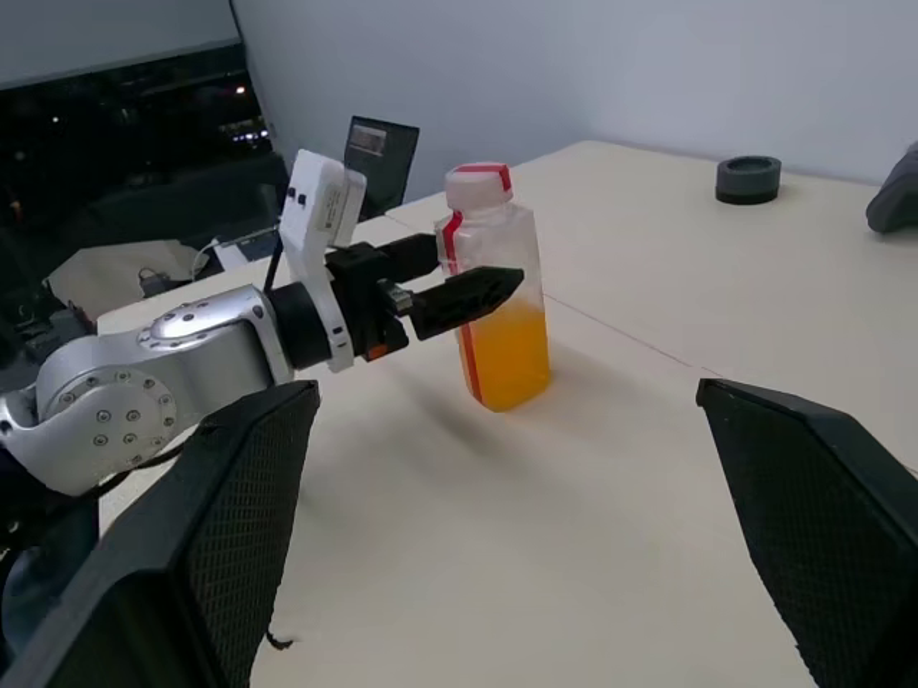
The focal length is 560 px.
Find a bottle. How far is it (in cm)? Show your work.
Pixel: (489, 230)
Endpoints: (476, 163), (511, 407)
Apparent span = sqrt((511 - 476)^2 + (407 - 163)^2) = 246 px
Actual span ≈ 15.6 cm
Distance = focal length * actual span / apparent span = 560 * 15.6 / 246 = 35.5 cm
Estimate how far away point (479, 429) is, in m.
0.357
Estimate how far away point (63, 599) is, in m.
0.054
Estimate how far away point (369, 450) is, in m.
0.357
